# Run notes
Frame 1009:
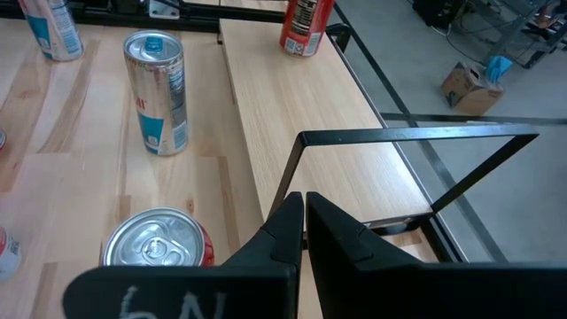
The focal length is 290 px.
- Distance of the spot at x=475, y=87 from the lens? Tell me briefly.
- Roughly 193.5 cm from the viewpoint.
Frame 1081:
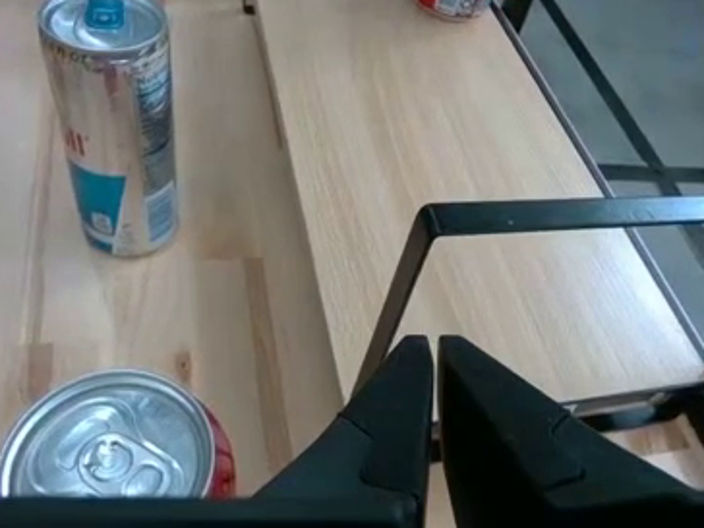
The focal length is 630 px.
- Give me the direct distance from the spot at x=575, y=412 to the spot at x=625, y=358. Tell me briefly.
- 4.2 cm or so.
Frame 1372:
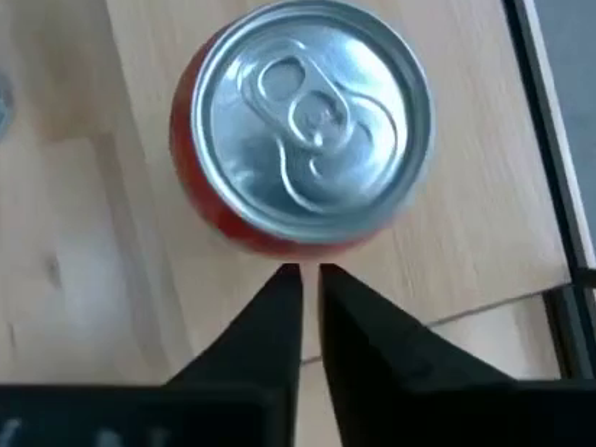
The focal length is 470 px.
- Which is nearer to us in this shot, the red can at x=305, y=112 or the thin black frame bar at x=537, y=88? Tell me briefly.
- the red can
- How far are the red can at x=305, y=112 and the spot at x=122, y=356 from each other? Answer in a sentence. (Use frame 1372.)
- That's roughly 20.5 cm.
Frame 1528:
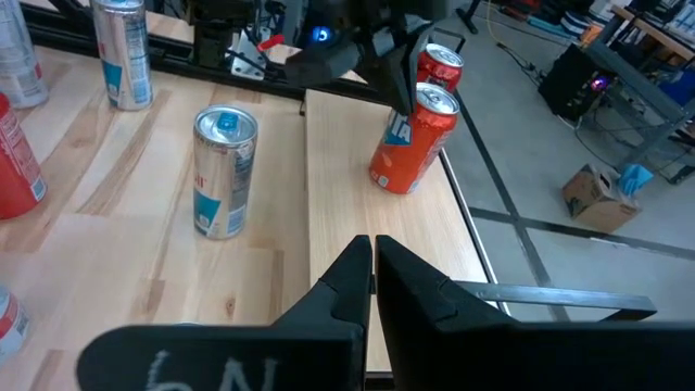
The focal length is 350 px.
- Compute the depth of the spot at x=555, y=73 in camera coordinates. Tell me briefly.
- Close to 315.7 cm.
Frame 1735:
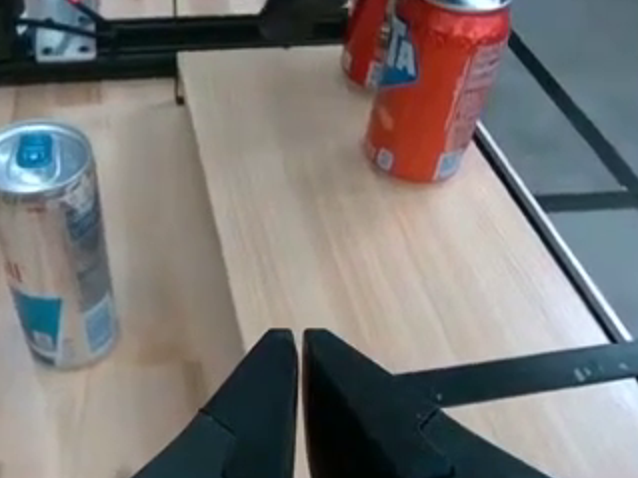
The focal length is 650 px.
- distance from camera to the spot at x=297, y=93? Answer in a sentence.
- That's 49.5 cm.
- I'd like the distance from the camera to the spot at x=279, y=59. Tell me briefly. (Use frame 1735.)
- 52.8 cm from the camera.
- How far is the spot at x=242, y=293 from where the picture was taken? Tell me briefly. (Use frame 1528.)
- Depth: 33.9 cm.
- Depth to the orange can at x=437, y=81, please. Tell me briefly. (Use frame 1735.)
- About 38.3 cm from the camera.
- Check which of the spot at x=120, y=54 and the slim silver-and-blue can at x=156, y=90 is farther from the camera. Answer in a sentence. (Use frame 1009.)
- That's the spot at x=120, y=54.
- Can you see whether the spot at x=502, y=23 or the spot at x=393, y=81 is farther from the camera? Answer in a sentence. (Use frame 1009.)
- The spot at x=502, y=23 is deeper.
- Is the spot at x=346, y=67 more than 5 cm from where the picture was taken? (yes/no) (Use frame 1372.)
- yes
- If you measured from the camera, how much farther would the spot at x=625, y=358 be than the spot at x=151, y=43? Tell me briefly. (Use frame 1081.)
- Around 4.5 cm deeper.
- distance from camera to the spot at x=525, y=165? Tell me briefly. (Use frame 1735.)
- 196.1 cm.
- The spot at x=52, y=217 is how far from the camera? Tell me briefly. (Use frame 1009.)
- 27.9 cm, roughly.
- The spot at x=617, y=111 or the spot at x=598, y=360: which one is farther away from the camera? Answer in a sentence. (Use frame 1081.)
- That would be the spot at x=617, y=111.
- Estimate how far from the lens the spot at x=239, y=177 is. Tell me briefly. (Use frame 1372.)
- 10.1 cm from the camera.
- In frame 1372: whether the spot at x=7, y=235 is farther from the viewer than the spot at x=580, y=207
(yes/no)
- no
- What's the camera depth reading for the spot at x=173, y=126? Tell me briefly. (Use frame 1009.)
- Somewhere near 31.8 cm.
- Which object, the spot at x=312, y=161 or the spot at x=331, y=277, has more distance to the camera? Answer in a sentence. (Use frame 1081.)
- The spot at x=312, y=161, it's more distant.
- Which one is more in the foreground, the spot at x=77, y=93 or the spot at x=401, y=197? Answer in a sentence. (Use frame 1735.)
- The spot at x=401, y=197 is nearer.
